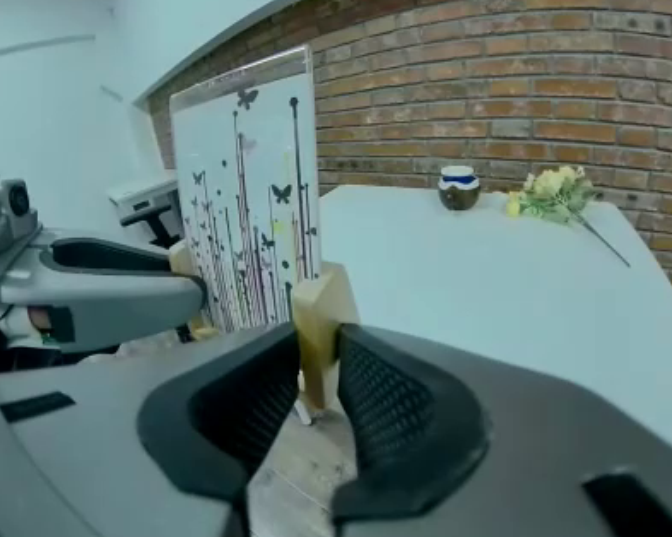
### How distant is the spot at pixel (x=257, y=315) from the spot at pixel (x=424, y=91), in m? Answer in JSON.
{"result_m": 0.808}

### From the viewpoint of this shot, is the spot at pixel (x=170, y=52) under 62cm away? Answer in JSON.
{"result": false}

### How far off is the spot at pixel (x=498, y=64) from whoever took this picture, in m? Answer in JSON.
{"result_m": 0.486}

